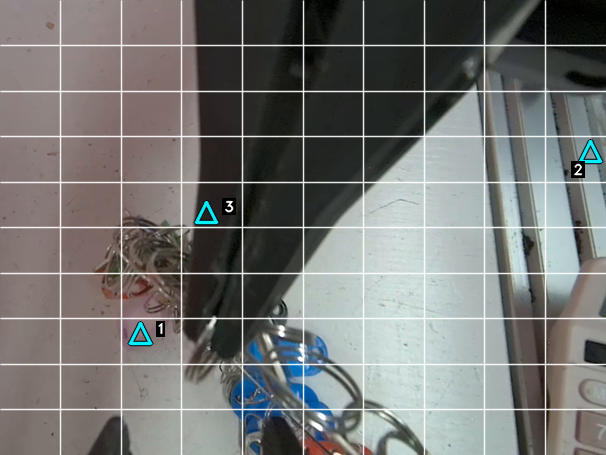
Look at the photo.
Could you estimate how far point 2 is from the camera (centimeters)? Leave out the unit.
32.2

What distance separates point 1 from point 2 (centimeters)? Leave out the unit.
30.3

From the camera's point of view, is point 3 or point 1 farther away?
point 1

